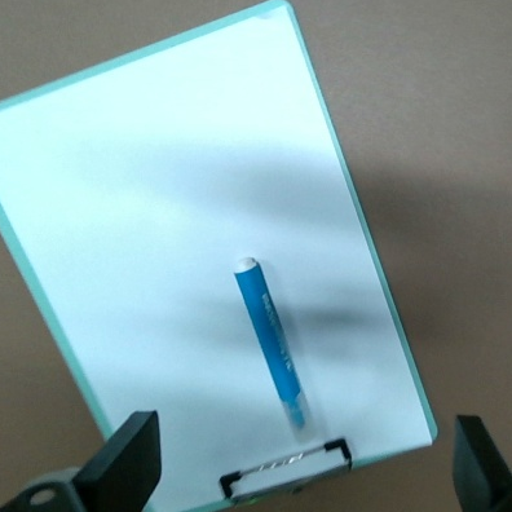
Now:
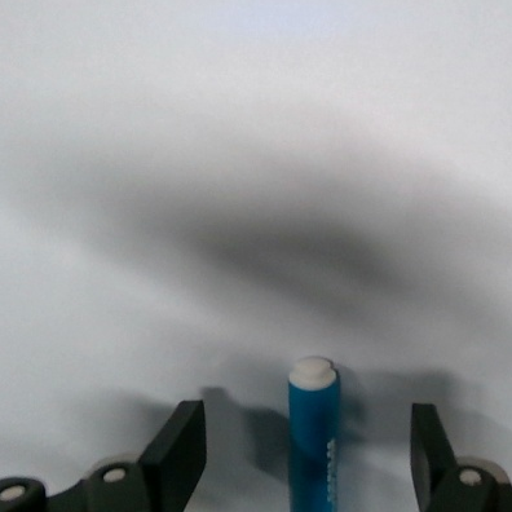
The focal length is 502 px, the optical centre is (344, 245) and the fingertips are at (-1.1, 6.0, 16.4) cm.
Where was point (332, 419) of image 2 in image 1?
[259, 284]
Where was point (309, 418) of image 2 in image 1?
[249, 286]
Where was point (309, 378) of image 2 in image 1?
[241, 266]
